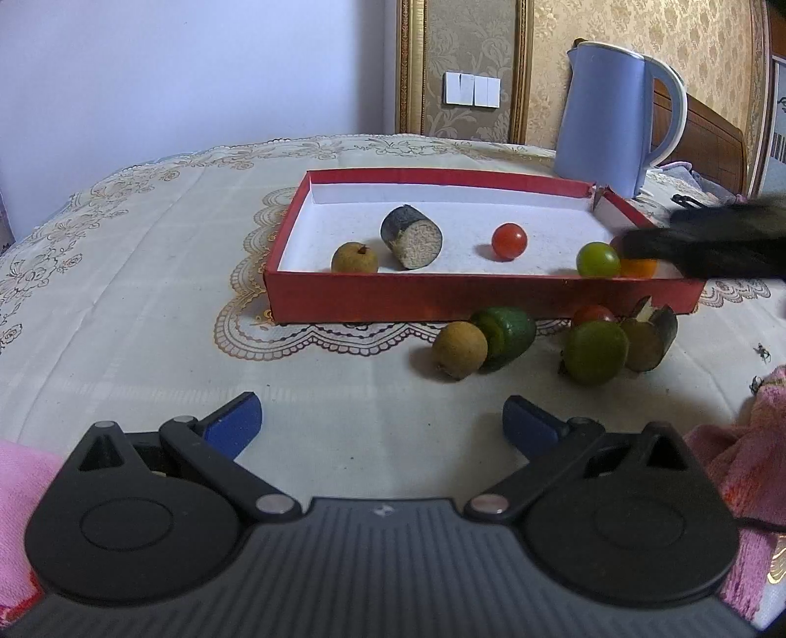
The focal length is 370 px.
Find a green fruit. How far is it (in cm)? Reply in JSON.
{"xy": [598, 259], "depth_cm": 21.6}
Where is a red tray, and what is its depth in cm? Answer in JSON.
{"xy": [472, 297], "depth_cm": 18.5}
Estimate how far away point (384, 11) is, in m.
0.701
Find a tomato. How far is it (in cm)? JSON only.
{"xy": [509, 240], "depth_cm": 24.8}
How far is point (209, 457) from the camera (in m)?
0.074
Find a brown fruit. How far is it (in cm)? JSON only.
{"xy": [354, 257], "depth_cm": 20.5}
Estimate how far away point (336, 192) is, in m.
0.326
